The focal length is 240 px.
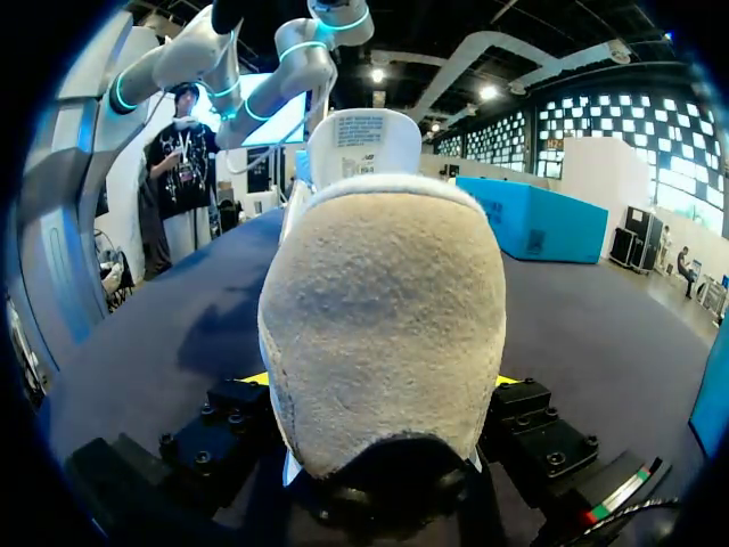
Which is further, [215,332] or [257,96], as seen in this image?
[257,96]

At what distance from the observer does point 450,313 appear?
0.169ft

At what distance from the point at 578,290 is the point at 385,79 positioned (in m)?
7.01

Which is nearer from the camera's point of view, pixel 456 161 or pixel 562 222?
pixel 562 222

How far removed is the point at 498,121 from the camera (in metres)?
5.53

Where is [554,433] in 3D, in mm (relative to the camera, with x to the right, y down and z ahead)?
(53, 47, 47)

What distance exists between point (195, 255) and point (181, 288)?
16.1 centimetres

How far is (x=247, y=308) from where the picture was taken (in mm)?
220

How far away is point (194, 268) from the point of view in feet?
1.02

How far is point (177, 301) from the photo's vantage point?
216mm

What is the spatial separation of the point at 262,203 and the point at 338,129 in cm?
451.2

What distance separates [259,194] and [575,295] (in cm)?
476.3

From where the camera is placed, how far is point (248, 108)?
0.40m

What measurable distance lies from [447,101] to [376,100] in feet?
6.95

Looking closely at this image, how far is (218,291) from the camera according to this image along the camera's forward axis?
248 millimetres

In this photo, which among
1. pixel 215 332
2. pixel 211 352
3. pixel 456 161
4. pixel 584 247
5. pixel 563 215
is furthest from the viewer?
pixel 456 161

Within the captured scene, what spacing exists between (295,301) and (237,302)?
222 mm

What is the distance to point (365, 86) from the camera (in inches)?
199.77

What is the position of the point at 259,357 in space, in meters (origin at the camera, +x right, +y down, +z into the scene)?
(-0.092, 0.058, 0.159)

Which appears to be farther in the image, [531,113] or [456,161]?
[456,161]

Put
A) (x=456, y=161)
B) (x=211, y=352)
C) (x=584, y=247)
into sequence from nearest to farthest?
(x=211, y=352)
(x=584, y=247)
(x=456, y=161)

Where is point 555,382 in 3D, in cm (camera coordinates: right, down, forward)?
(13.5, 7.9, 13.6)

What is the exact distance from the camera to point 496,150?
5.94m
